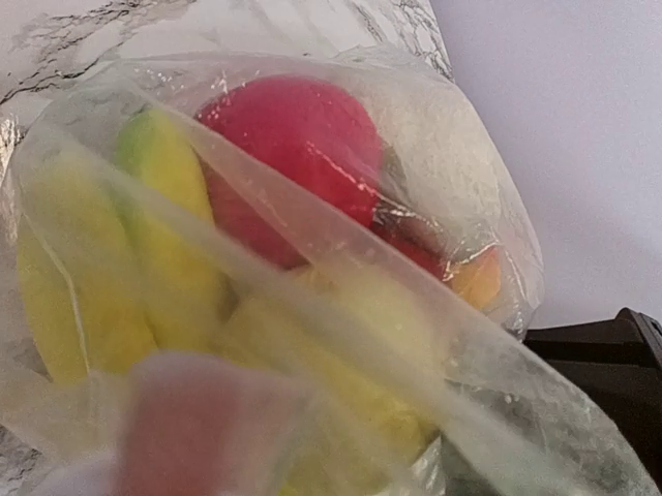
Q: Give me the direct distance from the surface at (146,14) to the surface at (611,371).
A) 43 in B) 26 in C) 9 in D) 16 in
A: C
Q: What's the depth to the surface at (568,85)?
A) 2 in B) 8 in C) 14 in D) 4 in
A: C
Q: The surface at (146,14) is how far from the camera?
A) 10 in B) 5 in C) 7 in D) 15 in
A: B
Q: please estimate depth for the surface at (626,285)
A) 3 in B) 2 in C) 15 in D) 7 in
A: C
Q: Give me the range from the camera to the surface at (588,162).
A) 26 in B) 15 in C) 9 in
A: B
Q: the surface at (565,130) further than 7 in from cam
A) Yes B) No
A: A
